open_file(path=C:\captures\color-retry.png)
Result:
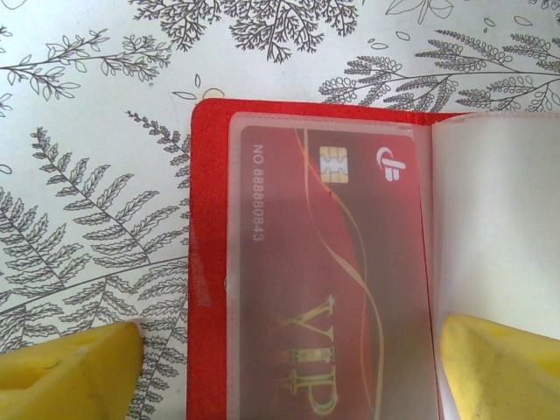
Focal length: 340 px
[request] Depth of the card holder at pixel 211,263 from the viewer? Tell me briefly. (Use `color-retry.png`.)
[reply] About 10.0 centimeters from the camera.
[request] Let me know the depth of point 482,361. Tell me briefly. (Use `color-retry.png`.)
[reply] Depth: 7.4 centimeters.
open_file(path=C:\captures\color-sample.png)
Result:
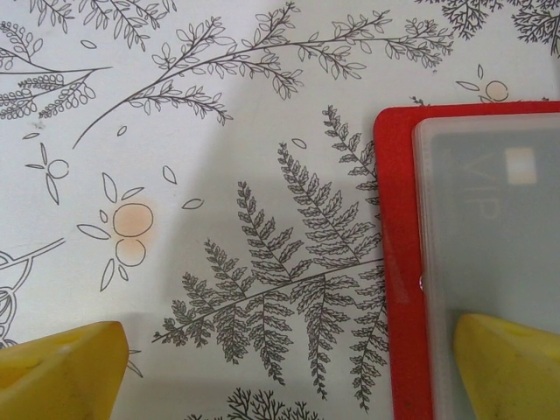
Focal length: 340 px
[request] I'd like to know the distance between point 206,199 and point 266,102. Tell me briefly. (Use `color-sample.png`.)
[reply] Roughly 3.7 centimeters.
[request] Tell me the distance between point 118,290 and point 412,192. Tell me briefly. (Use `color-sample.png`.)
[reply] About 9.5 centimeters.
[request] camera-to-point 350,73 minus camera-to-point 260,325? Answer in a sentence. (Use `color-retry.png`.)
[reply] Point 350,73 is 2.0 centimeters farther back.
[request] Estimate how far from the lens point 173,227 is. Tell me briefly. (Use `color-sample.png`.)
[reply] Somewhere near 10.7 centimeters.
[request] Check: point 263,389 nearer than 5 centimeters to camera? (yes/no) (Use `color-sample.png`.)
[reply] no
